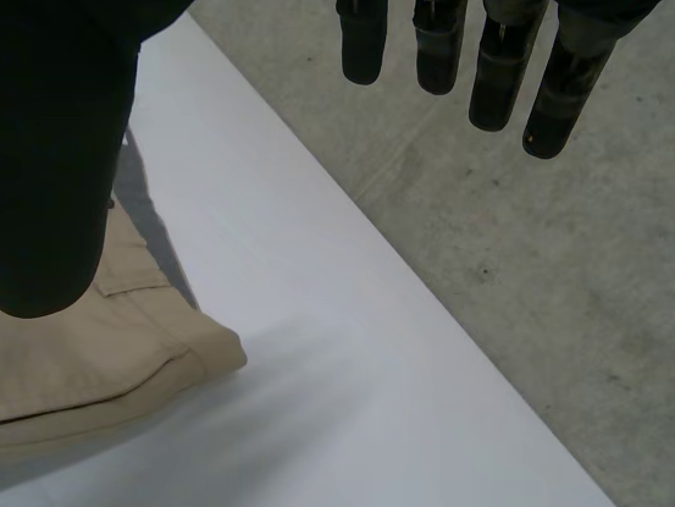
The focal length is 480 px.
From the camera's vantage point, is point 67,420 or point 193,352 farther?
point 193,352

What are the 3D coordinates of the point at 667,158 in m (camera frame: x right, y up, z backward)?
(0.368, 0.106, -0.531)

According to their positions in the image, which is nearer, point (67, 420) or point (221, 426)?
point (67, 420)

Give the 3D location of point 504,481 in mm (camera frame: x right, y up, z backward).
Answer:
(163, -223, -461)

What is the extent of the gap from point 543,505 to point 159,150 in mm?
526

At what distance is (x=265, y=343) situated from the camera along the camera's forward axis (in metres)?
0.381

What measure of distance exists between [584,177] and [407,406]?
354mm

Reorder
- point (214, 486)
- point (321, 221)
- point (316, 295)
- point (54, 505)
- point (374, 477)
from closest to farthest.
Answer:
point (54, 505) → point (214, 486) → point (374, 477) → point (316, 295) → point (321, 221)

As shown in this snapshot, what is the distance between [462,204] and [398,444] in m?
0.362

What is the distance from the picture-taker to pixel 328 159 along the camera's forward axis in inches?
29.66

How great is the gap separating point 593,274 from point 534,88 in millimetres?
240

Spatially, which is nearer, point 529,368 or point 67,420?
point 67,420

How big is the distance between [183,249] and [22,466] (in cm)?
20.4

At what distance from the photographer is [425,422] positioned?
1.469ft

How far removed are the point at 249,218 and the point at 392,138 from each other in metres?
0.290

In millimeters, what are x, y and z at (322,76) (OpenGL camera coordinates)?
(-22, 272, -743)

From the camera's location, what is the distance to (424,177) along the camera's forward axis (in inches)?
26.70

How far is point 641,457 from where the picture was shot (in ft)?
1.874

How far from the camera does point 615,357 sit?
0.576 m

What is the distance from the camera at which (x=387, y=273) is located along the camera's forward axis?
63.2cm

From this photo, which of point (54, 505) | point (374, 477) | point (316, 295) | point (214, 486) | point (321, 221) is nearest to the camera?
point (54, 505)

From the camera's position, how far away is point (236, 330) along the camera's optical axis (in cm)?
37.0

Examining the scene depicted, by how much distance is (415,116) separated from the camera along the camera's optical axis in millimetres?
675
